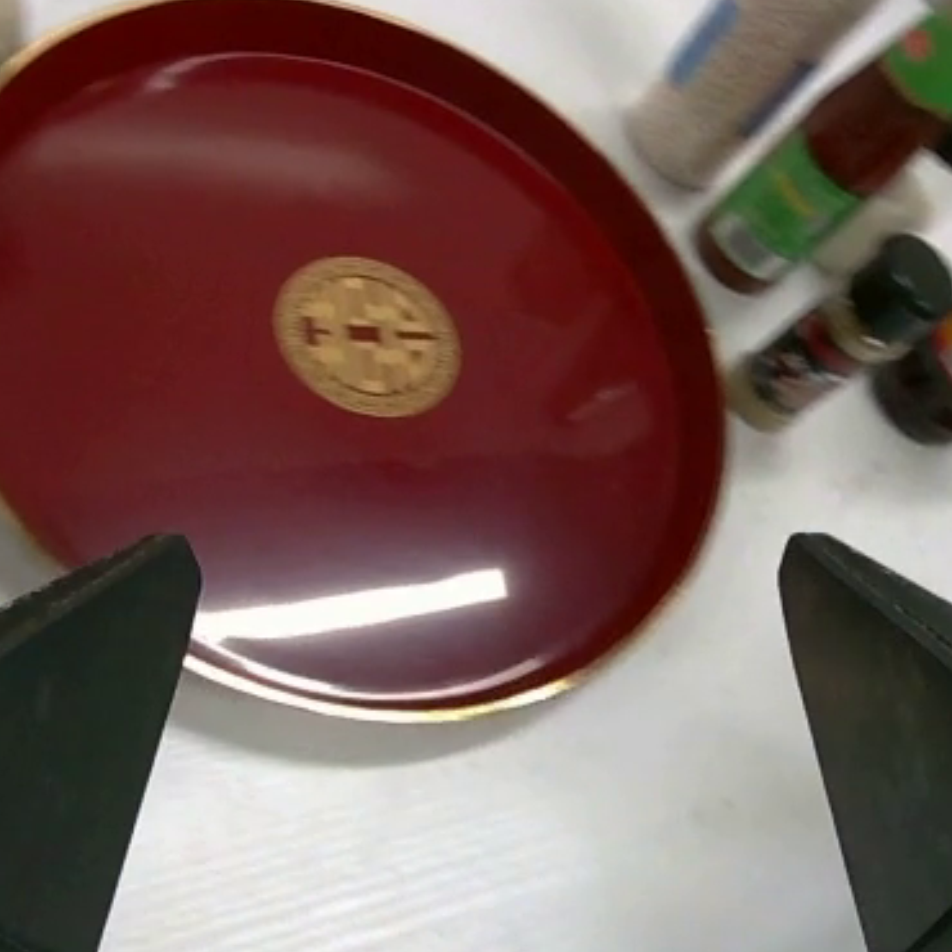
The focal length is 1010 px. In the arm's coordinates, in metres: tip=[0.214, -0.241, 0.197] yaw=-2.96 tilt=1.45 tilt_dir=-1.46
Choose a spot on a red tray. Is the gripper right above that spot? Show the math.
Red tray: pixel (281, 289)
Spot straight below the gripper: (204, 801)
Offset right in the image ≈ -0.002 m
Offset up in the image ≈ 0.182 m
Image right, in the arm's axes = (cos(yaw), sin(yaw)) = (cos(-2.96), sin(-2.96)) = (-0.984, -0.181)
Image up, in the arm's axes = (-sin(yaw), cos(yaw)) = (0.181, -0.984)
Move = offset right × image right + offset up × image up = -0.002 × (-0.984, -0.181) + 0.182 × (0.181, -0.984) = (0.035, -0.179) m
Goal = tip + move = (0.214, -0.241) + (0.035, -0.179) = (0.249, -0.420) m
Length of the move = √(0.035² + (-0.179)²) = 0.182 m
Lined up (within 0.02 m)? 0.182 ≥ 0.02, so no
